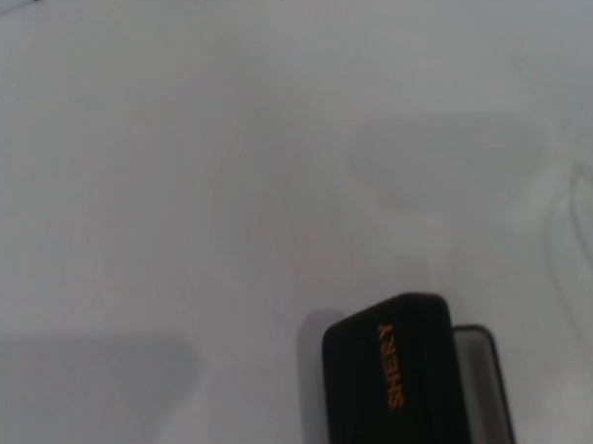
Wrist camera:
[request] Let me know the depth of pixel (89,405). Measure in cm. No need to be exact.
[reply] 26cm
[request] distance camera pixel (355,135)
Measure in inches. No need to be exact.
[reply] 13in
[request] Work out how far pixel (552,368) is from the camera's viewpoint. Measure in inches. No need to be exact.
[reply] 11in
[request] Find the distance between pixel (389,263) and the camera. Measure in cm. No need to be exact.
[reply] 30cm
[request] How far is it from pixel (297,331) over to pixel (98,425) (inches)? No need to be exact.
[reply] 4in
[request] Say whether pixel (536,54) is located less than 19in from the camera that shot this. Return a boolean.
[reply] true
